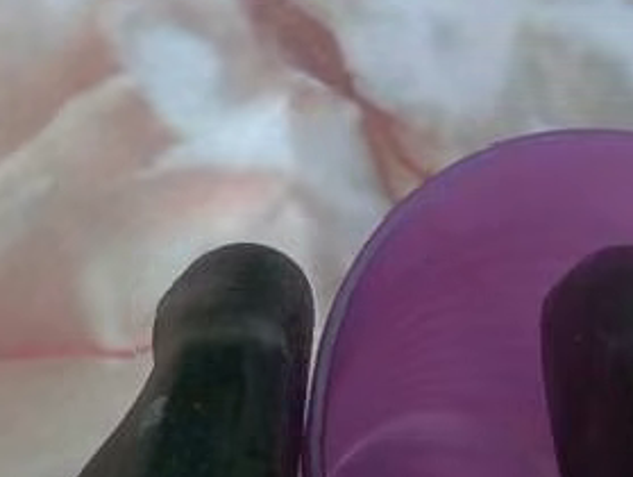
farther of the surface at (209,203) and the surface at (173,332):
surface at (209,203)
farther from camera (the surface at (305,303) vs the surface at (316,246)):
surface at (316,246)
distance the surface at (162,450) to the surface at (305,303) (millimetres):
33
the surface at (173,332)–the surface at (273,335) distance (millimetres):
9
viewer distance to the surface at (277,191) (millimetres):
193
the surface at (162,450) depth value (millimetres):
67
